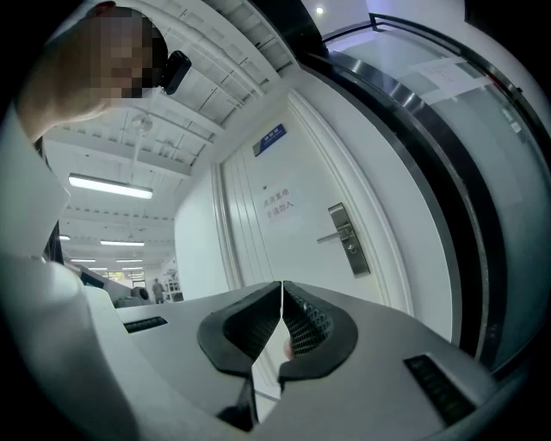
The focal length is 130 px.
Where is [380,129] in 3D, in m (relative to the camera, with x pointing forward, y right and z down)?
(0.422, 0.458, -0.400)

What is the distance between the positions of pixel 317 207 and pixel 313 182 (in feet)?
0.437

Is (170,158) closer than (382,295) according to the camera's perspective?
No

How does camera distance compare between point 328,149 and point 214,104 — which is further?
point 214,104

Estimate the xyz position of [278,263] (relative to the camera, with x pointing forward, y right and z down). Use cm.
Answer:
(69.9, 0.4, 24.5)

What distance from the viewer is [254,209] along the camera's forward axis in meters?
0.847

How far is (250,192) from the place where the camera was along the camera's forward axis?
886 mm

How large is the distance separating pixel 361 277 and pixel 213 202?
112.5 cm

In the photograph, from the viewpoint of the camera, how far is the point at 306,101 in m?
0.654

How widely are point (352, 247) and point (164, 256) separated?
5.631 m

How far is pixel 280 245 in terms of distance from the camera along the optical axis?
70.7cm

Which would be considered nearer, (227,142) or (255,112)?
(255,112)

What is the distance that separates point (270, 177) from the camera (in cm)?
80.0

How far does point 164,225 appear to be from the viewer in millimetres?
2688

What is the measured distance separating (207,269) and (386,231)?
130.7 cm

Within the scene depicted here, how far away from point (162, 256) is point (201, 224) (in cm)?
440.7

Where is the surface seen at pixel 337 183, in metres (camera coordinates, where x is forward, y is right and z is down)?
(0.543, 0.270, -0.162)

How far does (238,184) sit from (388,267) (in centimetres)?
103.3

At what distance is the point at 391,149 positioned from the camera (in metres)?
0.409

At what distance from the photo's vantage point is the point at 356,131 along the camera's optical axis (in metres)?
0.497

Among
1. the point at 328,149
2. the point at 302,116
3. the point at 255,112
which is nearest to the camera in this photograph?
the point at 328,149

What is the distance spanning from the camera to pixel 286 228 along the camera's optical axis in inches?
27.45

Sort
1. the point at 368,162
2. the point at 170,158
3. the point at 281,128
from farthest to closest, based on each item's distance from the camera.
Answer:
the point at 170,158 → the point at 281,128 → the point at 368,162
